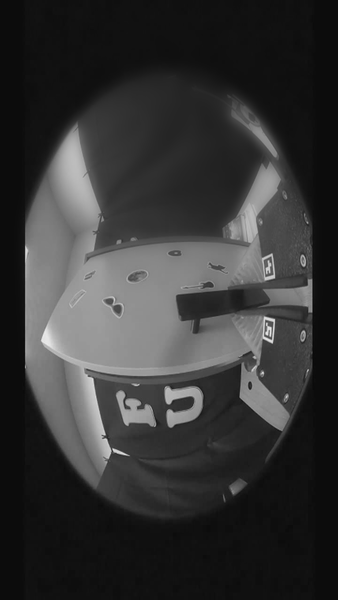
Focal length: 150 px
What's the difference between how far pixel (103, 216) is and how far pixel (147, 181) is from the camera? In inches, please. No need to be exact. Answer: Just about 2 inches.
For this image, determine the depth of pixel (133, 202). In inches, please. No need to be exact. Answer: Approximately 11 inches.
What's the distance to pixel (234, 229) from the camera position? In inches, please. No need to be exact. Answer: Looks like 8 inches.
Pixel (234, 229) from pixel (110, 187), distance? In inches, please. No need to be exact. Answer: Best guess: 12 inches.
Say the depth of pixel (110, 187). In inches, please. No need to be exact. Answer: About 9 inches.
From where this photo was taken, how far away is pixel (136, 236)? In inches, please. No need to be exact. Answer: Close to 12 inches.
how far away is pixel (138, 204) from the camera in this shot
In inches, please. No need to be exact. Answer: Its depth is about 12 inches.
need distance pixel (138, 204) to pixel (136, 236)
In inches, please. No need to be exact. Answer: Just about 4 inches.
